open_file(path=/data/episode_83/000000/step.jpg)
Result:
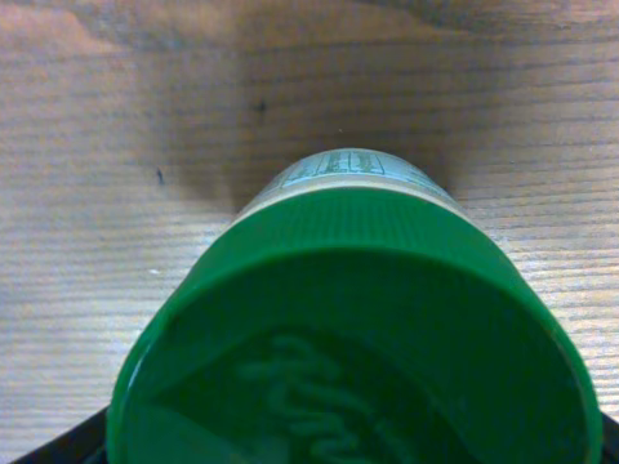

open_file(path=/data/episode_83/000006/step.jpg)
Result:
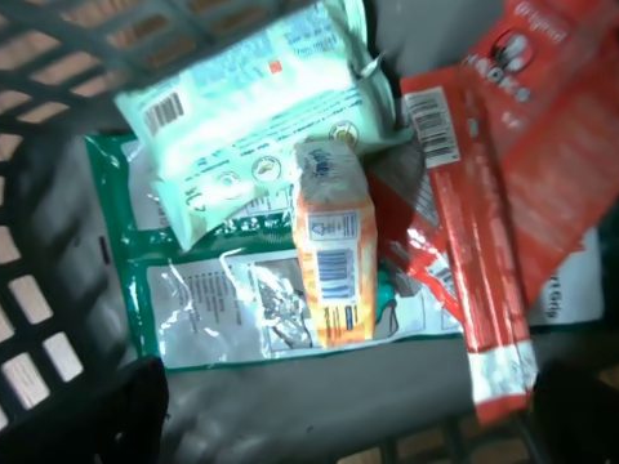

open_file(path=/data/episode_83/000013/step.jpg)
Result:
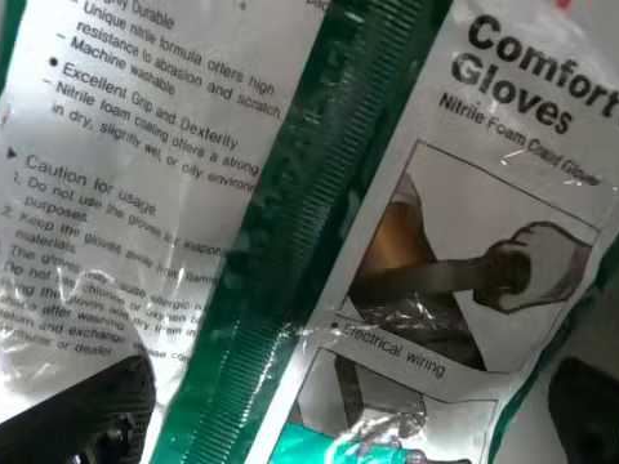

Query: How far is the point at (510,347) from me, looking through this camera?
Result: ~98mm
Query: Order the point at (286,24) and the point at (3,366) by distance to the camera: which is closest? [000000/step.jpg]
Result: The point at (286,24)
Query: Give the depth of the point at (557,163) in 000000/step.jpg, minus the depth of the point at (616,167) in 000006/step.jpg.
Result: -45mm
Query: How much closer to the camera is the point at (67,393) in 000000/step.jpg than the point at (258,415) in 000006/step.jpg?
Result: 95mm
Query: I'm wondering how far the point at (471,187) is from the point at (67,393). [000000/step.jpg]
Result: ~160mm
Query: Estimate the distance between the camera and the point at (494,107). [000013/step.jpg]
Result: ~88mm
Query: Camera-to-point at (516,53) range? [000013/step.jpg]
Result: ~86mm
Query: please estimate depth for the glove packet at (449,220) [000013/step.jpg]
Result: ~93mm
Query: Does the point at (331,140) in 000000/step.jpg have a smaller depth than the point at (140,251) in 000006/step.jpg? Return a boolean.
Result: True
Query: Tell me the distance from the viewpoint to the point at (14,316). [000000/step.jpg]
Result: ~151mm
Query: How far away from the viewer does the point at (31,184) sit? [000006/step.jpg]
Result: ~241mm
